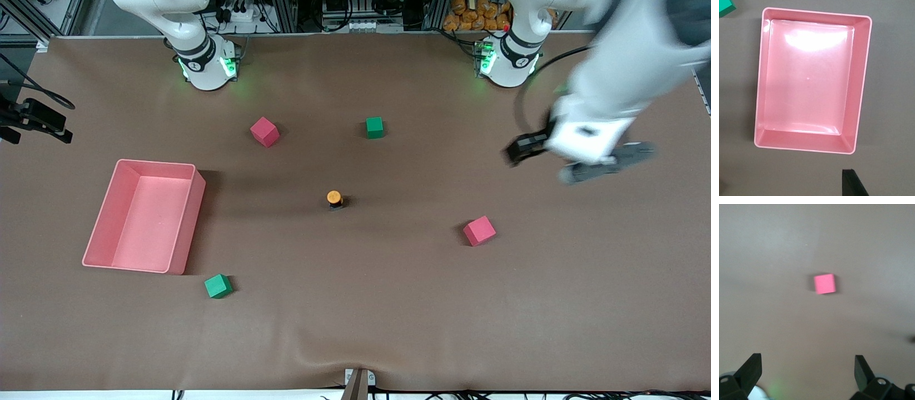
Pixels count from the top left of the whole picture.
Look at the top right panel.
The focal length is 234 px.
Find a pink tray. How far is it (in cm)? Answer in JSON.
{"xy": [806, 81], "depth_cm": 63.5}
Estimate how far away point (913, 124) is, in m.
0.654
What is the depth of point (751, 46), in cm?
62.2
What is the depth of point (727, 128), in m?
0.658
